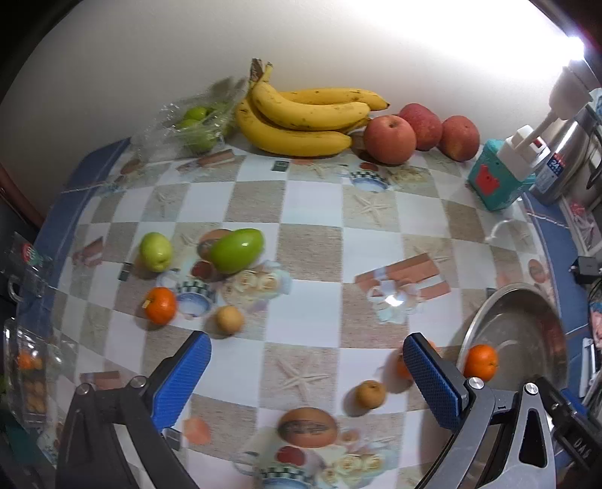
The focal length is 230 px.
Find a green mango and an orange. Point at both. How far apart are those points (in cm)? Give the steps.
Green mango: at (239, 248), depth ≈ 20.0 cm
Orange: at (160, 304), depth ≈ 18.2 cm
Difference across the image ≈ 9.2 cm
Depth difference = 20.0 − 18.2 = 1.8 cm
Total distance = √(difference across the image² + depth difference²) = √(9.2² + 1.8²) = 9.4 cm
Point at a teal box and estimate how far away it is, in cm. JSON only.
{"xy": [494, 182], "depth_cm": 22.4}
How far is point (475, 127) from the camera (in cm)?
25.0
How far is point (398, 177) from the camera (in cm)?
27.1
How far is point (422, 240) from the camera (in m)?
0.232
